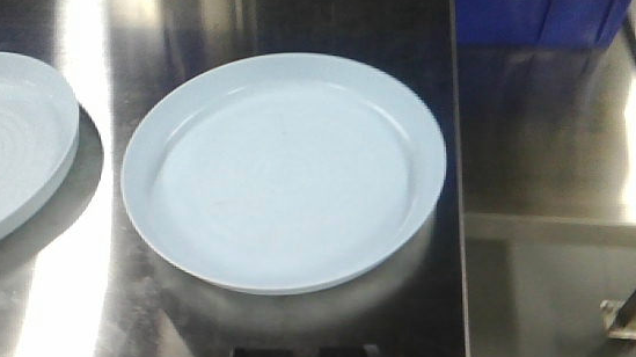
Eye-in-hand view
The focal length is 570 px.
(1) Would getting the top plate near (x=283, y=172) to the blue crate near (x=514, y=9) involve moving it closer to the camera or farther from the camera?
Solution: farther
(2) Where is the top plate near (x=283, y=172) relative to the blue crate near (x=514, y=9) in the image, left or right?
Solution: left
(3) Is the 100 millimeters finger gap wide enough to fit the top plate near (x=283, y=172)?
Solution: no
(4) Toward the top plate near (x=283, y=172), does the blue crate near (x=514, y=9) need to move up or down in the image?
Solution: down
